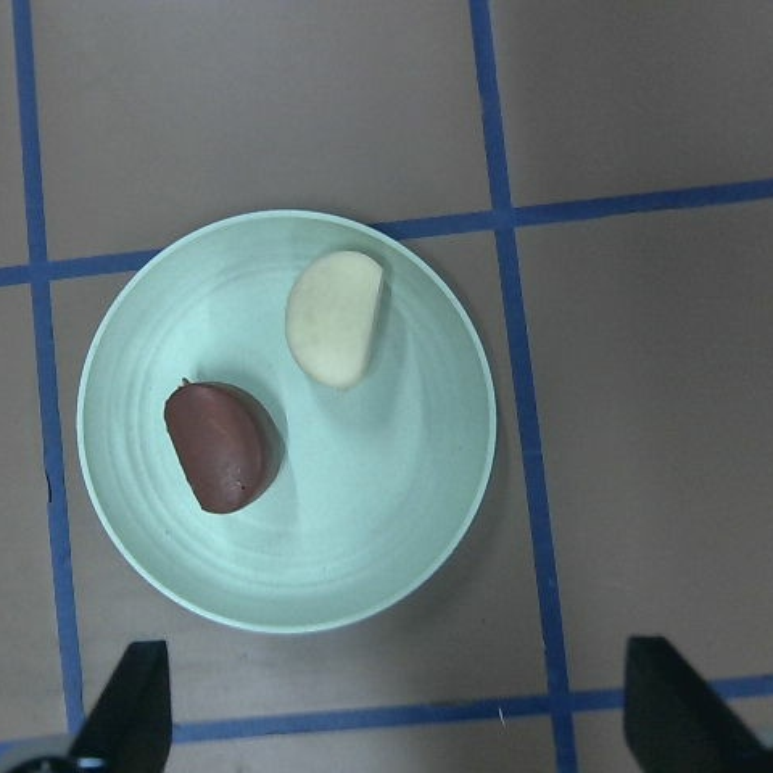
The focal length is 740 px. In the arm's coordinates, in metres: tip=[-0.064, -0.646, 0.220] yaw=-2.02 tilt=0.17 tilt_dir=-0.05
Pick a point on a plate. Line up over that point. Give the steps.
Plate: at (374, 495)
Going straight down, the gripper lands at: (388, 528)
Error right in the picture ≈ -0.007 m
Error up in the picture ≈ 0.017 m
Picture right, in the arm's axes = (cos(yaw), sin(yaw)) = (cos(-2.02), sin(-2.02)) = (-0.434, -0.901)
Picture up, in the arm's axes = (-sin(yaw), cos(yaw)) = (0.901, -0.434)
Move = error right · picture right + error up · picture up = -0.007 · (-0.434, -0.901) + 0.017 · (0.901, -0.434) = (0.018, -0.001) m
Target = tip + move = (-0.064, -0.646) + (0.018, -0.001) = (-0.046, -0.647) m
Distance to move = √(0.018² + (-0.001)²) = 0.018 m
Lined up already (within 0.02 m)? 0.018 < 0.02, so yes
